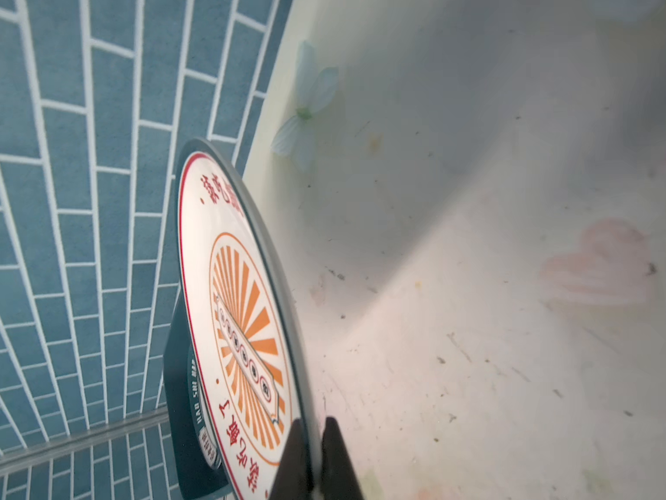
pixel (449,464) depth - 183 mm.
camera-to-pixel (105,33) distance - 269 mm.
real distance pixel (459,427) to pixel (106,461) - 974 mm.
